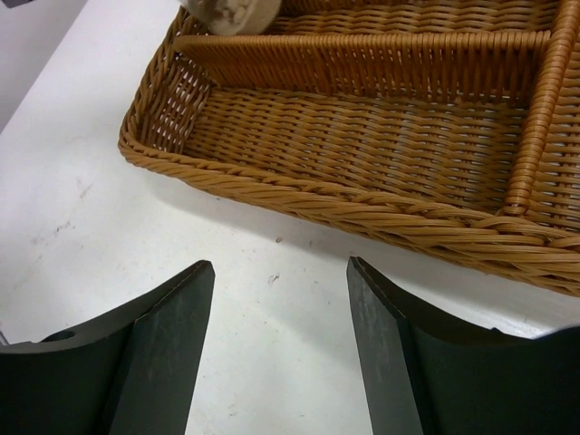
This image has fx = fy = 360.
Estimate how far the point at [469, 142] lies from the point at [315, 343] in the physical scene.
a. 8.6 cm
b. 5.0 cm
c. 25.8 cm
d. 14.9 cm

d

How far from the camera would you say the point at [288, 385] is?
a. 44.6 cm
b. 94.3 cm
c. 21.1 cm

c

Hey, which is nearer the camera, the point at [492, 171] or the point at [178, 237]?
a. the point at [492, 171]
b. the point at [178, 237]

a

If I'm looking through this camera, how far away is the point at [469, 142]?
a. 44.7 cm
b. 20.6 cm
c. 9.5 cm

b

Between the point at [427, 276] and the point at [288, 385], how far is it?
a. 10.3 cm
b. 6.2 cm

a

